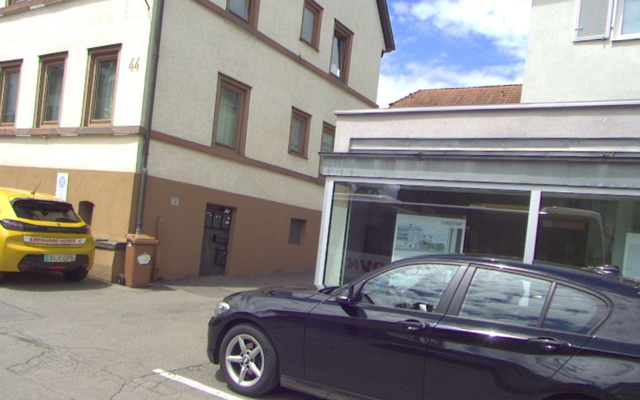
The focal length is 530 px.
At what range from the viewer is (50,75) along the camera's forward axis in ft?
40.8

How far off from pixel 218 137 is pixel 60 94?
372 centimetres

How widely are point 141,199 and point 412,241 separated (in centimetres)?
571

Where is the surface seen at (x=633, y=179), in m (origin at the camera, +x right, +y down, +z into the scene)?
(2.98, -0.18, 5.08)

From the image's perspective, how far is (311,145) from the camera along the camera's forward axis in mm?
14981

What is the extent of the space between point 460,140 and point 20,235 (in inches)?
263

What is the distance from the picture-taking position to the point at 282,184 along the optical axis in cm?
1390

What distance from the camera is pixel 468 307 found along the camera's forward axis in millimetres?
3912

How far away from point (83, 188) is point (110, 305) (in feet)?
12.8

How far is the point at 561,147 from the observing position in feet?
20.2

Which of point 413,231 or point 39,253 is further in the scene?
point 39,253

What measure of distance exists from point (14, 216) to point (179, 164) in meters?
3.39

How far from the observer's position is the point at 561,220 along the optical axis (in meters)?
11.3

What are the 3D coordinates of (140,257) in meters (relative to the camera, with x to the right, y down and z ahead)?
(-3.25, 1.02, 9.67)

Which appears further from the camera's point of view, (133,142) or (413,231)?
(133,142)

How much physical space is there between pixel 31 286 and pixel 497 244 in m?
9.27

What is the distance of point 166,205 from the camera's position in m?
10.8

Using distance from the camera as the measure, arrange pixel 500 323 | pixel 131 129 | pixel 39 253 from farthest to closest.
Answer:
pixel 131 129, pixel 39 253, pixel 500 323

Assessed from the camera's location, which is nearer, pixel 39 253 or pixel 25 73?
pixel 39 253

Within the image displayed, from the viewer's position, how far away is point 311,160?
15030mm

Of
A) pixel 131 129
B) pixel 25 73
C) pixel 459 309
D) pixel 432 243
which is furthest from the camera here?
pixel 25 73

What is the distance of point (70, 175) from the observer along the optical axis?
37.0ft

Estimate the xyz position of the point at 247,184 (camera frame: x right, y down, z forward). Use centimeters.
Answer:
(-172, -35, 1279)
